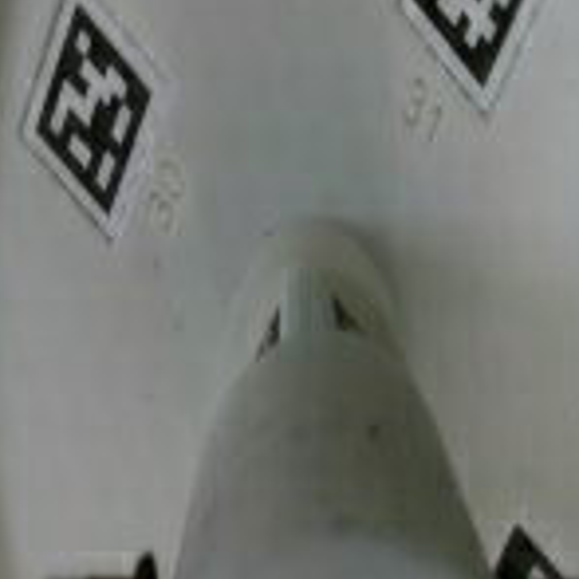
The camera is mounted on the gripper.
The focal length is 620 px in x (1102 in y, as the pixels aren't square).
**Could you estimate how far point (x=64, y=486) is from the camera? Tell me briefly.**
Point (x=64, y=486) sits about 15.9 centimeters away.

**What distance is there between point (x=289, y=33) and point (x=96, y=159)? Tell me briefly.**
Somewhere around 4.9 centimeters.

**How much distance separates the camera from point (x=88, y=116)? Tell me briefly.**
The depth is 14.6 centimeters.

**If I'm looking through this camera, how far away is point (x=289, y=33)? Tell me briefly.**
It's 14.0 centimeters away.

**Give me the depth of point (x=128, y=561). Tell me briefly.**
Approximately 16.1 centimeters.

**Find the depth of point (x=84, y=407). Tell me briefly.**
It's about 15.6 centimeters away.

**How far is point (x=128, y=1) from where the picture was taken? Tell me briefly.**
Around 14.2 centimeters.

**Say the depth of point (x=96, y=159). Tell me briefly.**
I'd estimate 14.8 centimeters.

